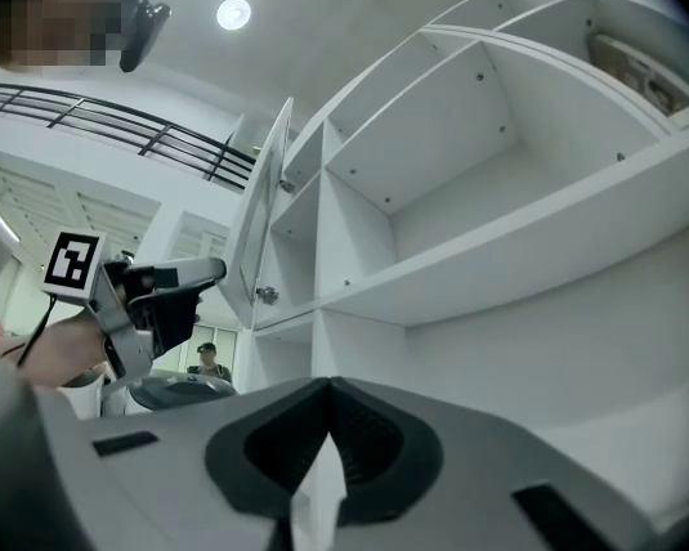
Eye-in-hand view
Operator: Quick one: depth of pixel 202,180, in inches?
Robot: 61.0 inches
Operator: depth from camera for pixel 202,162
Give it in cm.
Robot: 186.6 centimetres
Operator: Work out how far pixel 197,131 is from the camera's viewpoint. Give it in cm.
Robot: 196.8 centimetres
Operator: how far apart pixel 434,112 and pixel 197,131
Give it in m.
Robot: 3.300 metres
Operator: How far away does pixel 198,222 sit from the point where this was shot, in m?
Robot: 1.543 metres
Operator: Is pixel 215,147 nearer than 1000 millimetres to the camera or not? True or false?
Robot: false
